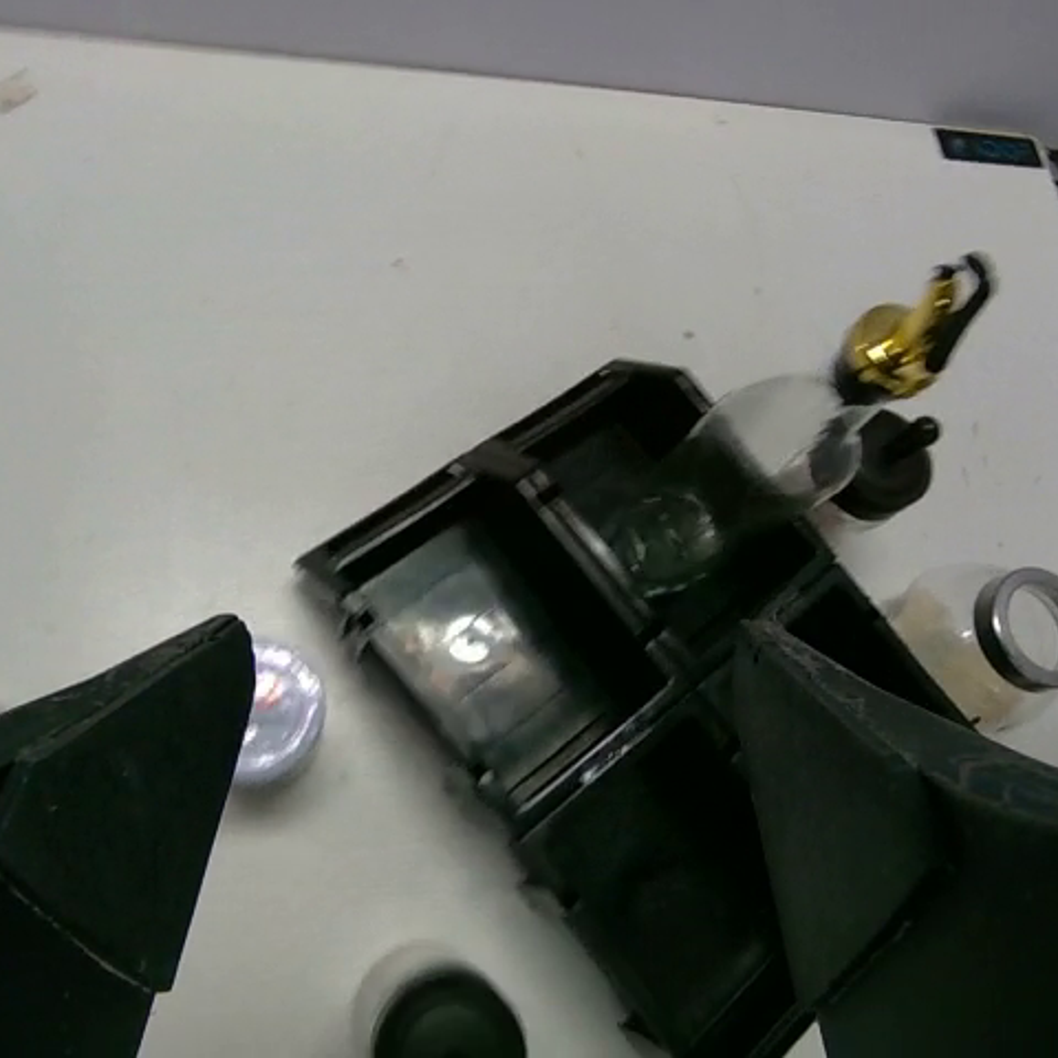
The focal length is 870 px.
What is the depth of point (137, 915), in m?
0.106
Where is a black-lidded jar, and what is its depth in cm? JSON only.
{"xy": [439, 1019], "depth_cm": 33.4}
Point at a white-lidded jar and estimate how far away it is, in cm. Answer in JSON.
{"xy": [281, 706], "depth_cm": 37.7}
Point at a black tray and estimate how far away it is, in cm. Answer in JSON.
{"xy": [344, 569], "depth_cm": 46.3}
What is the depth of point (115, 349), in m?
0.507
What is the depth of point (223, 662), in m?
0.134
